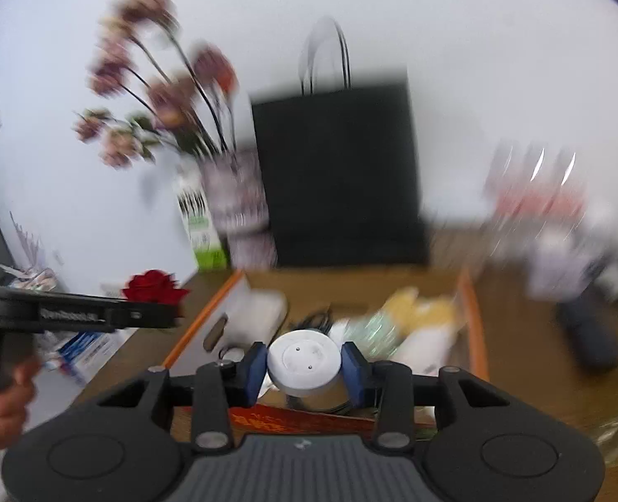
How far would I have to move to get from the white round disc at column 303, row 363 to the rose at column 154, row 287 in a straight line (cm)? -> Around 15.5 cm.
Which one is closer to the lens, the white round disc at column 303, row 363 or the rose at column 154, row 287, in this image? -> Should be the white round disc.
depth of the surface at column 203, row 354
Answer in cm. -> It's about 36.4 cm away.
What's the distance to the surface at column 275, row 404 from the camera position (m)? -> It's roughly 0.317 m from the lens.
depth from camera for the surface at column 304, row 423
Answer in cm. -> Maybe 24.0 cm.
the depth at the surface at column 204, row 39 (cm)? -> Its depth is about 49.9 cm.
